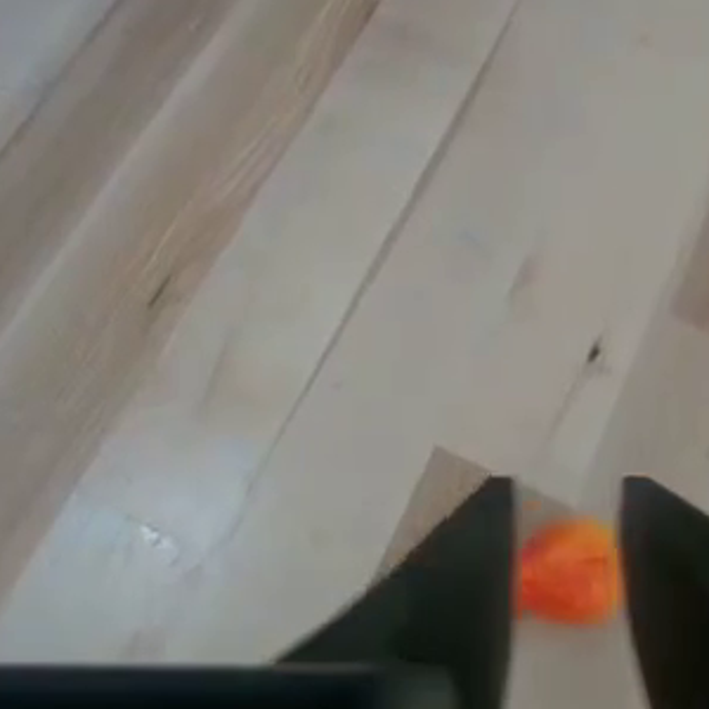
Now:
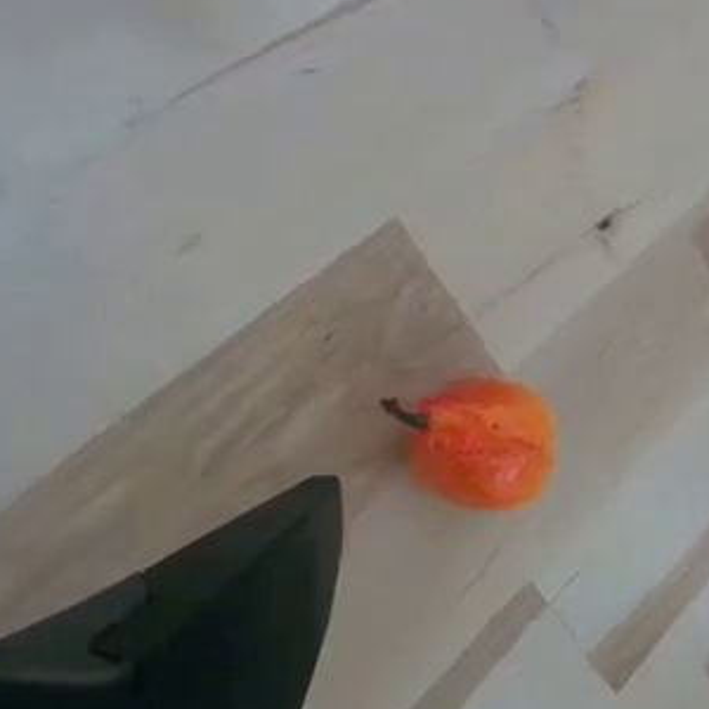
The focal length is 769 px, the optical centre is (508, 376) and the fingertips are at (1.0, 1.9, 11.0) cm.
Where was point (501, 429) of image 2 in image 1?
[572, 560]
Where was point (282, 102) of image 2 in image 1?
[328, 416]
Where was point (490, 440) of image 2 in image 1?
[573, 571]
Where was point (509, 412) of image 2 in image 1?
[572, 545]
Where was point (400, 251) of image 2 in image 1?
[451, 463]
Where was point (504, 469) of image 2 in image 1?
[592, 585]
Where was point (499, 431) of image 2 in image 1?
[571, 562]
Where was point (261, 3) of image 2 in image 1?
[287, 365]
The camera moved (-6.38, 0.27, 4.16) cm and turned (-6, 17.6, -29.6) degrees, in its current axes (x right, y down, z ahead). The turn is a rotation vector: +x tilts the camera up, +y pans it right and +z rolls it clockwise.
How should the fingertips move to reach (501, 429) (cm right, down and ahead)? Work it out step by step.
Match in image 1: (572, 560)
Lens distortion: small
Corrected for the turn = (572, 560) rotated by (6, -17.6, 29.6) degrees = (262, 432)
Parallax in x = 262 - 501 = -239 px
Pixels from centre = 262 - 508 = -246 px
Depth = (focal length * move right - pixels from centre * move ahead) / parallax = (769 * (-6.38) - (-246) * 4.16) / (-239) = (-4906.22 - (-1023.36)) / (-239) = -3882.86 / (-239) = 16.2 cm
Right of the camera = (x - centre x) * depth / focal length = (501 - 508) * 16.2 / 769 = -0.1 cm
Down from the camera = (y - centre y) * depth / focal length = (429 - 376) * 16.2 / 769 = 1.1 cm
Offset = (right, down, depth) - fingertips = (-0.1, 1.1, 16.2) - (1.0, 1.9, 11.0) = (-1.1, -0.8, 5.2) cm
Would closing now pinch that exact spot? no
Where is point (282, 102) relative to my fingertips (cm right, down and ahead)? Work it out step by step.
Match in image 1: (328, 416)
Lens distortion: small
Corrected for the turn = (328, 416) rotated by (6, -17.6, 29.6) degrees = (86, 165)
Parallax in x = 86 - 282 = -196 px
Pixels from centre = 86 - 508 = -422 px
Depth = (focal length * move right - pixels from centre * move ahead) / parallax = (769 * (-6.38) - (-422) * 4.16) / (-196) = (-4906.22 - (-1755.52)) / (-196) = -3150.7 / (-196) = 16.1 cm
Right of the camera = (x - centre x) * depth / focal length = (282 - 508) * 16.1 / 769 = -4.7 cm
Down from the camera = (y - centre y) * depth / focal length = (102 - 376) * 16.1 / 769 = -5.7 cm
Offset = (right, down, depth) - fingertips = (-4.7, -5.7, 16.1) - (1.0, 1.9, 11.0) = (-5.7, -7.6, 5.1) cm
Would closing now pinch that exact spot? no
